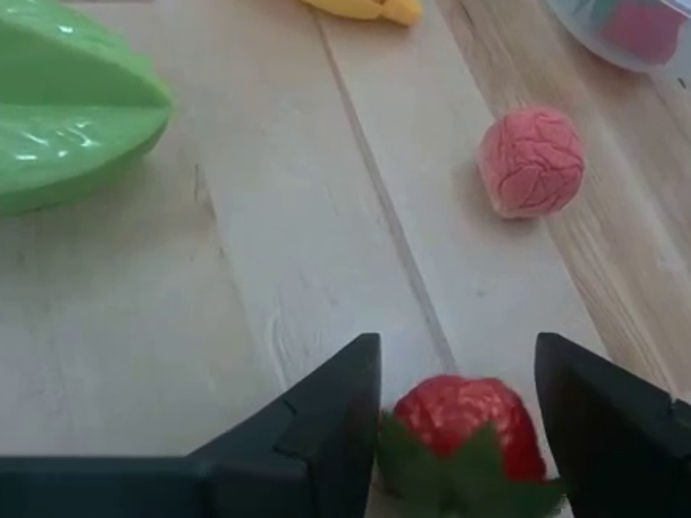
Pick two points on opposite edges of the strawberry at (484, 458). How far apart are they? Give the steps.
Physical size ~ 2.9 cm
Endpoints: (398, 498), (535, 435)
Size in pixels = sqrt((535 - 398)**2 + (498 - 435)**2) = 151 px
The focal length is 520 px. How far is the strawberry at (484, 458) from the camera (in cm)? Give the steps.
Depth = focal length * physical size / size in pixels = 520 * 2.9 / 151 = 10.0 cm
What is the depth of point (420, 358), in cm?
12.2
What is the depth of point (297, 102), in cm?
14.1
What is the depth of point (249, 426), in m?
0.066
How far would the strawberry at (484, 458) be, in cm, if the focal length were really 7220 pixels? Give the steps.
Depth = focal length * physical size / size in pixels = 7220 * 2.9 / 151 = 138.7 cm
